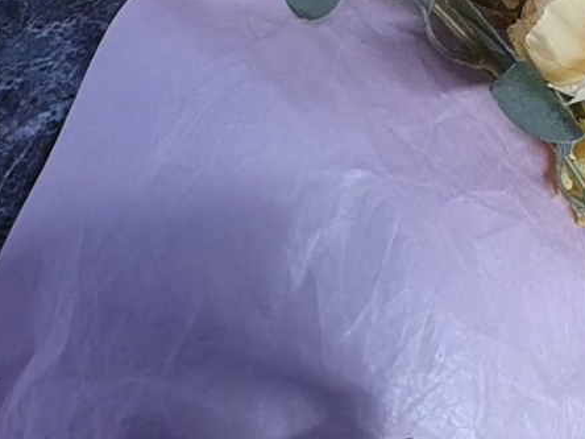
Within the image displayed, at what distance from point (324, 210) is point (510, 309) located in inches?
2.61

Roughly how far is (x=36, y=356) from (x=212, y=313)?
44 millimetres

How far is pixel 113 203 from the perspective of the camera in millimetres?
99

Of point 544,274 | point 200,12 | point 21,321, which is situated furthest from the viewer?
point 544,274

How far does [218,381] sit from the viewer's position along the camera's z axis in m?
0.100

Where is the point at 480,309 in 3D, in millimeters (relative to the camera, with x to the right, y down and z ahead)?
(54, 25, 122)

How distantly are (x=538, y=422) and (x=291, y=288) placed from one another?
0.098 meters

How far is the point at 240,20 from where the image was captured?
11.2 cm

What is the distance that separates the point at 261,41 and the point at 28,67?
0.201 feet

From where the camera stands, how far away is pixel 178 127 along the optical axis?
0.105 m

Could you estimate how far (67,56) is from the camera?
0.099 metres

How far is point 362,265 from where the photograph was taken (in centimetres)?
11.3

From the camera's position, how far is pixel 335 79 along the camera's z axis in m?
0.118

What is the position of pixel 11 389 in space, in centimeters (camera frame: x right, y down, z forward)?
(-6.6, 4.0, 8.7)

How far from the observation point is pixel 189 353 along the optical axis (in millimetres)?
99

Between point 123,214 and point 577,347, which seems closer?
point 123,214

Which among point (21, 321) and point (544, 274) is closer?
point (21, 321)

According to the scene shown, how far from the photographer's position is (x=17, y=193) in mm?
93

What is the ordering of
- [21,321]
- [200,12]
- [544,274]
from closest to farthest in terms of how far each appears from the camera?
1. [21,321]
2. [200,12]
3. [544,274]

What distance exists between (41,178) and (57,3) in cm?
4.9

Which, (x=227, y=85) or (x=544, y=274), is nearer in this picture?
(x=227, y=85)

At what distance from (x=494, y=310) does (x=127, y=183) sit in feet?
0.350

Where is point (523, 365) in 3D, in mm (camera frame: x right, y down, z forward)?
(73, 45, 124)
